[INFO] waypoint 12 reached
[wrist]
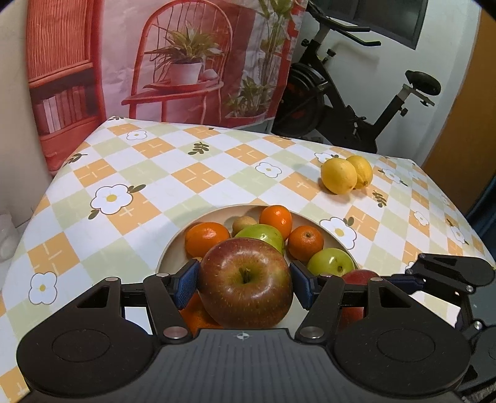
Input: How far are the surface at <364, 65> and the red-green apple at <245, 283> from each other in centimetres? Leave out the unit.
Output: 163.3
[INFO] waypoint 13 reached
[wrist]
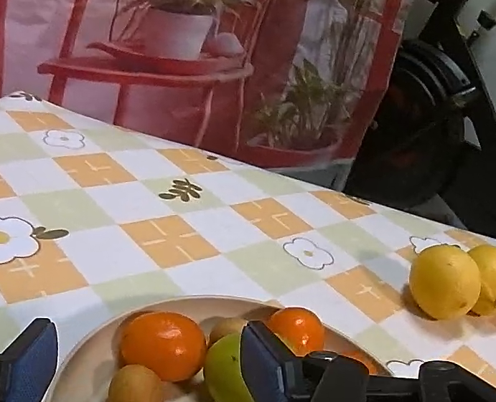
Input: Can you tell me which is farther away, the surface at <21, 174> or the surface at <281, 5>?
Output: surface at <281, 5>
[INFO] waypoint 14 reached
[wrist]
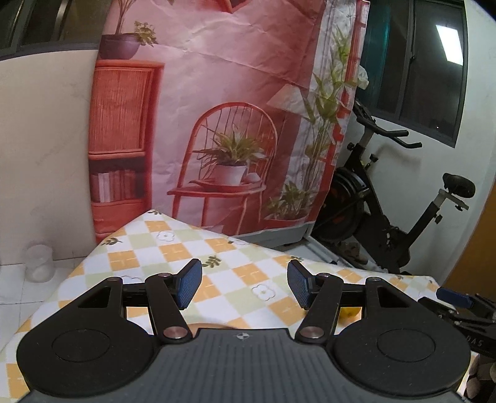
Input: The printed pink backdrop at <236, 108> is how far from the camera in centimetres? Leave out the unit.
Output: 79.8
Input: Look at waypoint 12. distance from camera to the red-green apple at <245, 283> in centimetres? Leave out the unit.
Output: 12.2
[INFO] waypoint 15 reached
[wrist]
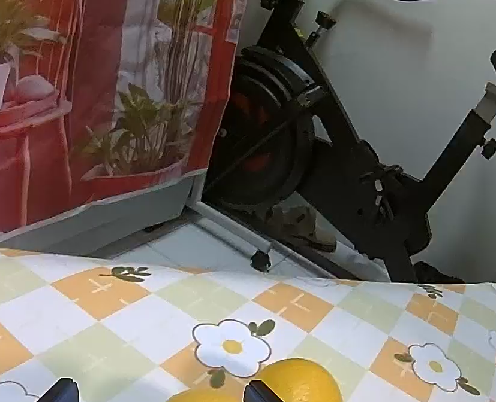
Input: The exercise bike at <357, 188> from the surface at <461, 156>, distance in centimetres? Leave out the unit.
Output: 31.2
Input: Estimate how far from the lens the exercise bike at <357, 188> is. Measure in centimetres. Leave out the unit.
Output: 121.4
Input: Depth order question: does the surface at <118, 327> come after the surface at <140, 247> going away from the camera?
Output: No
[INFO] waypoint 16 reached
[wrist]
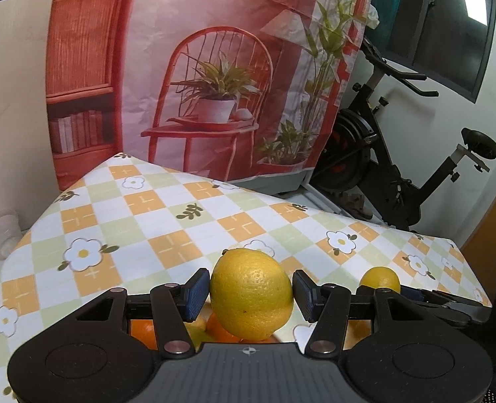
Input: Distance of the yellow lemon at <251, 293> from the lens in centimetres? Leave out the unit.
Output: 12.3
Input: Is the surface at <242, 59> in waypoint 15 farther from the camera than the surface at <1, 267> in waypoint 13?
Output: Yes
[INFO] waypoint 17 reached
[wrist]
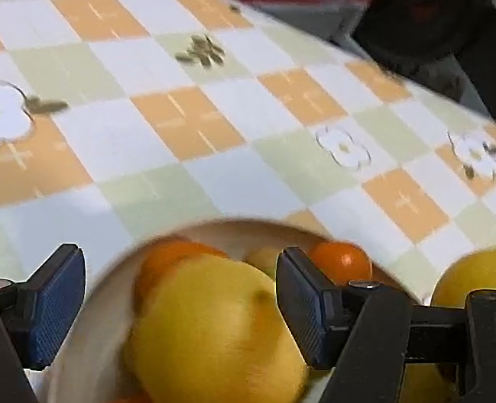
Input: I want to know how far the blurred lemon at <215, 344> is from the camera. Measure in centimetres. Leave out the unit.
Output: 17.2
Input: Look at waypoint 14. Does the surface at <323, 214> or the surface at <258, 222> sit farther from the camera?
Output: surface at <323, 214>
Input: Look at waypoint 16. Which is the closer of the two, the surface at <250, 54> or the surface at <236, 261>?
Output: surface at <236, 261>
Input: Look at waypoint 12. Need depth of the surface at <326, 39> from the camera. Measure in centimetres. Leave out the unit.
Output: 122.7
